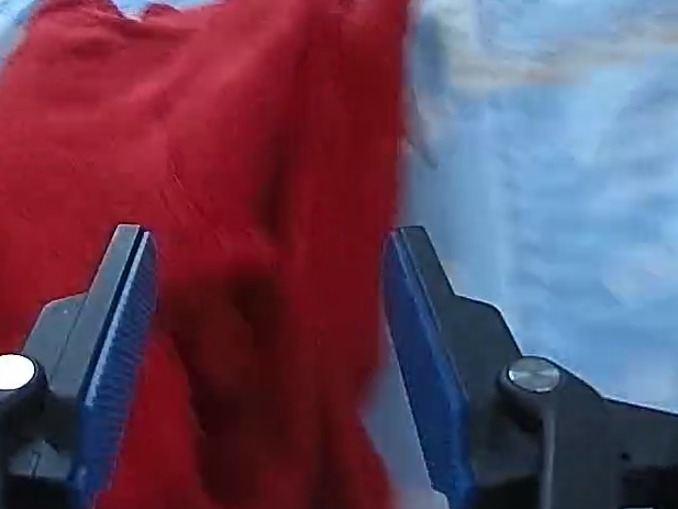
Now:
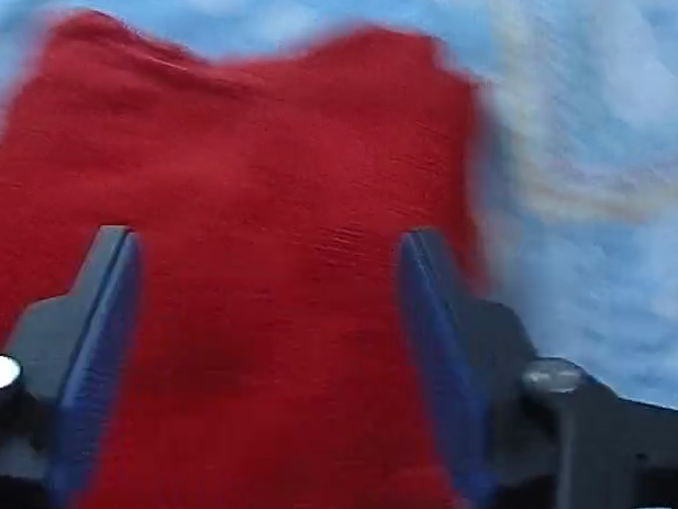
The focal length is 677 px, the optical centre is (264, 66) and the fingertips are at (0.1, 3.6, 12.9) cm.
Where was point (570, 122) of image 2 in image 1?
[498, 10]
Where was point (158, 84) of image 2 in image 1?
[121, 38]
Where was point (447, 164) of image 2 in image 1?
[383, 62]
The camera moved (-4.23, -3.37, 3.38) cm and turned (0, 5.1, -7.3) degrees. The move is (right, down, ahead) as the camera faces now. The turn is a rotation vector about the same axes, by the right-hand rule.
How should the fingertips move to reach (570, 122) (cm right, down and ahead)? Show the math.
Match in image 1: (498, 10)
Lens distortion: too large to triangulate
Depth ~ 23.8 cm
Right of the camera ~ 11.6 cm
Down from the camera ~ 2.1 cm
Offset = (right, down, depth) - fingertips = (11.6, 2.1, 23.8) - (0.1, 3.6, 12.9) = (11.5, -1.5, 10.9) cm
Would closing now pinch that exact spot? no
